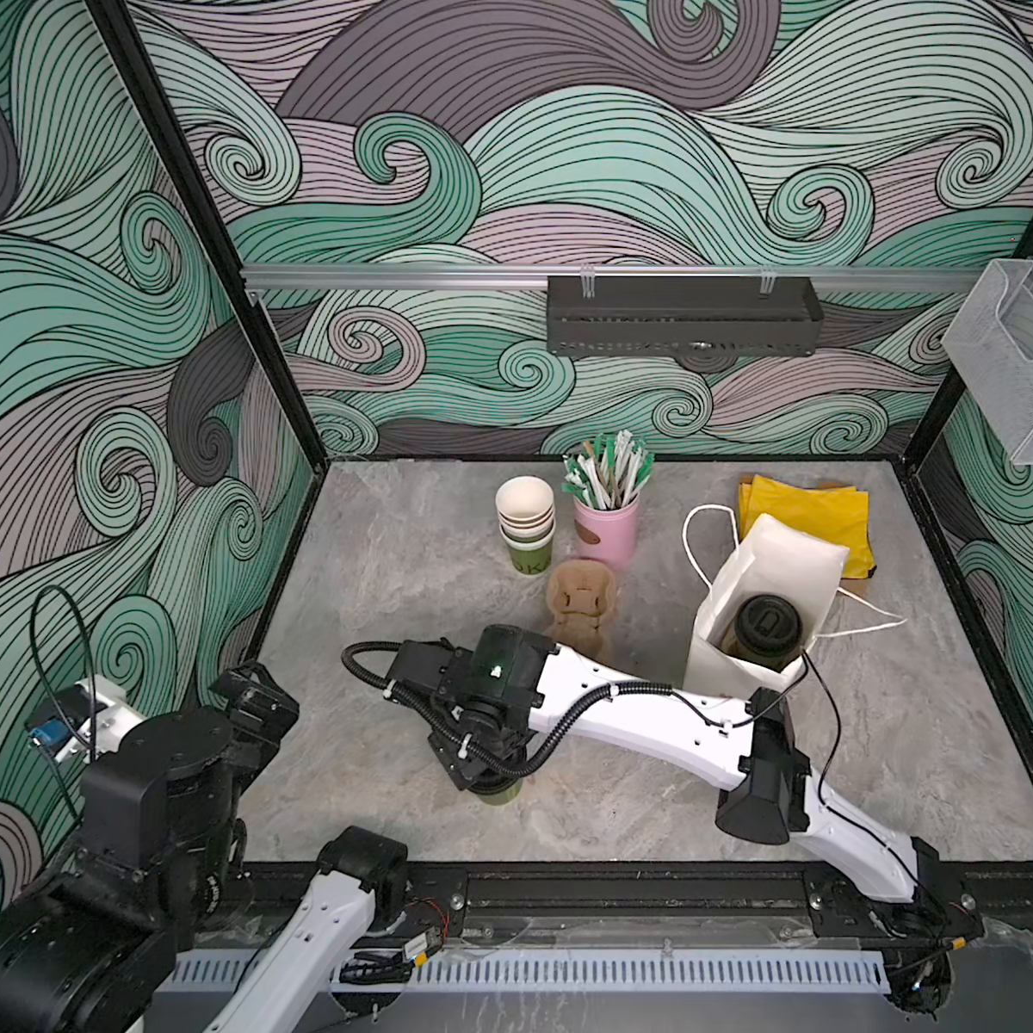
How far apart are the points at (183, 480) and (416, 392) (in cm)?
41.4
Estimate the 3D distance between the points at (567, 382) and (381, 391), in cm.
34.7
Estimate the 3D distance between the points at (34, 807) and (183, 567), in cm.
32.6
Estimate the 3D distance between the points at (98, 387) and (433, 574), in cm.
52.0
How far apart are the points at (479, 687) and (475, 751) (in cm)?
5.9
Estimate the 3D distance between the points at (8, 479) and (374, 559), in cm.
52.4
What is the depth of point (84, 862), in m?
0.347
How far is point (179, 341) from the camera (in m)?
0.866
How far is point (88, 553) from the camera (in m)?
0.710
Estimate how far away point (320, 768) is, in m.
0.854
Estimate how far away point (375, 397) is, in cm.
116.4
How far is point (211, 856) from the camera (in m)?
0.381
